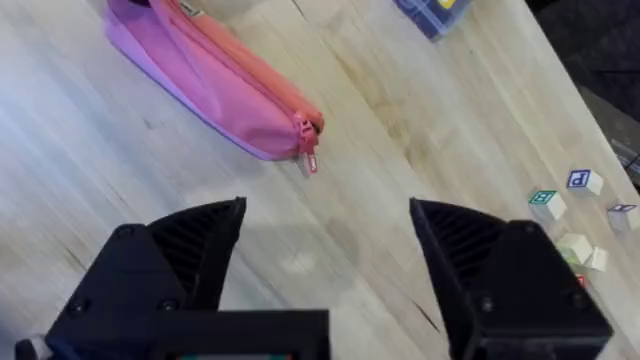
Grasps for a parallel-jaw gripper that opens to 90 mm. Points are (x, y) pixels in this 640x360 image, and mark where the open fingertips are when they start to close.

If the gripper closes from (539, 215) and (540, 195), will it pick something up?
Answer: No

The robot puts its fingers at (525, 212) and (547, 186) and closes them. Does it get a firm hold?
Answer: Yes

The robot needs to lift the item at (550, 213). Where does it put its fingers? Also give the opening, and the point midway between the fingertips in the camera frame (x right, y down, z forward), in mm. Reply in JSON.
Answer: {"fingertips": [[539, 223], [541, 187]], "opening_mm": 51, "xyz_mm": [307, 44, 520]}

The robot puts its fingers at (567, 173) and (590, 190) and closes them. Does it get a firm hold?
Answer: Yes

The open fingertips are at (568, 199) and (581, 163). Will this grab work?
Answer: Yes

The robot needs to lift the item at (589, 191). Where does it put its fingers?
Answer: [[563, 170], [592, 201]]

